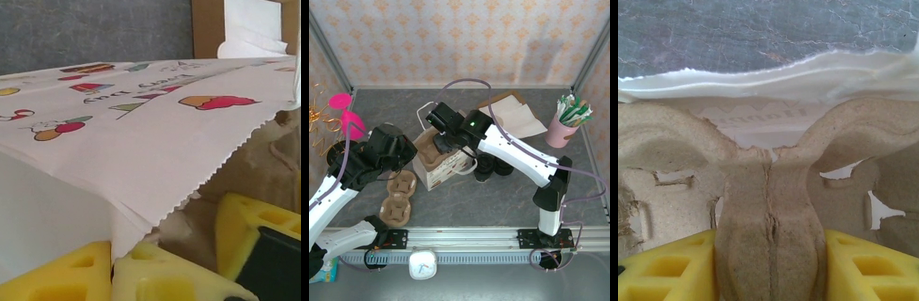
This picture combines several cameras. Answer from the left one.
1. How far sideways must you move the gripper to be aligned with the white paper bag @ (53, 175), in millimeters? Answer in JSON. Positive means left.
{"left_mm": 18}
